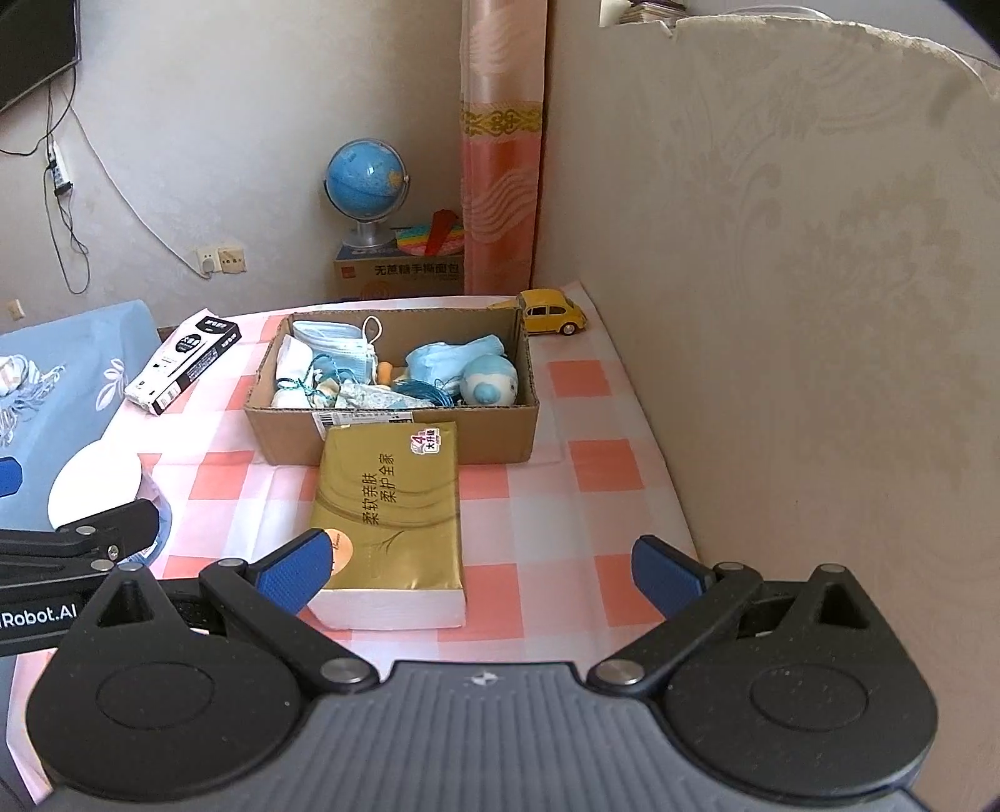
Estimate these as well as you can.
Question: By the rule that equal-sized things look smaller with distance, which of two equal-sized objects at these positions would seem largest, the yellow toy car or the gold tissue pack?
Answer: The gold tissue pack.

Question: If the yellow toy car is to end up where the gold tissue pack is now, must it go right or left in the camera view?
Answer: Left.

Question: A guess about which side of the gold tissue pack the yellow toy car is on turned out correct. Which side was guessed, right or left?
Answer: Right.

